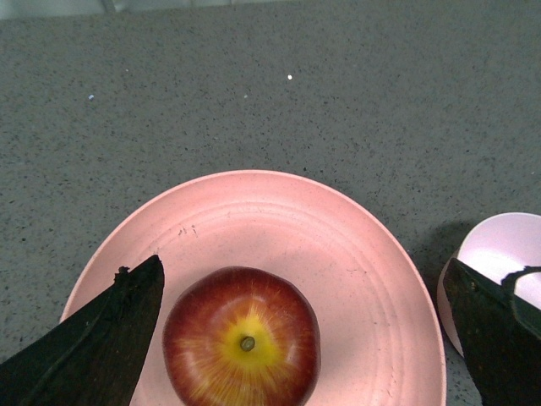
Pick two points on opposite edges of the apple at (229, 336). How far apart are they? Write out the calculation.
True size: about 7.2 cm
Edges: (163, 336), (319, 336)
Apparent size = 319 - 163 = 156 px
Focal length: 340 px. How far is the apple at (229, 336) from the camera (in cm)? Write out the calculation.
Distance from the camera = focal length * true size / apparent size = 340 * 7.2 / 156 = 15.7 cm
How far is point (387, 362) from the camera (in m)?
0.210
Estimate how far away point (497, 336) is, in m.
0.079
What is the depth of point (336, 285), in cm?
23.2
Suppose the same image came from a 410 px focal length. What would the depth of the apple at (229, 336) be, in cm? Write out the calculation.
Distance from the camera = focal length * true size / apparent size = 410 * 7.2 / 156 = 18.9 cm
